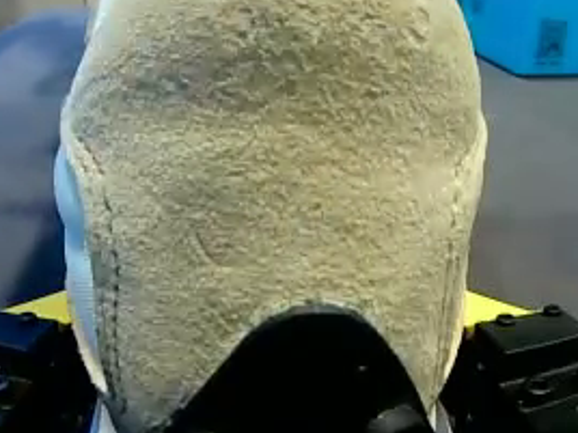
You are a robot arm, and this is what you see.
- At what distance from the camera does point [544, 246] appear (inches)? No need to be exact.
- 7 inches
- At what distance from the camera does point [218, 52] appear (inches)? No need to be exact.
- 2 inches
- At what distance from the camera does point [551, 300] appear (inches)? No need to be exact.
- 6 inches
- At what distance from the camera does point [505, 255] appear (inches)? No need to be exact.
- 7 inches
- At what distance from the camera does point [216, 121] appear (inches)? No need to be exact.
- 2 inches
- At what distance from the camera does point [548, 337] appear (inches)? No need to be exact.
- 3 inches
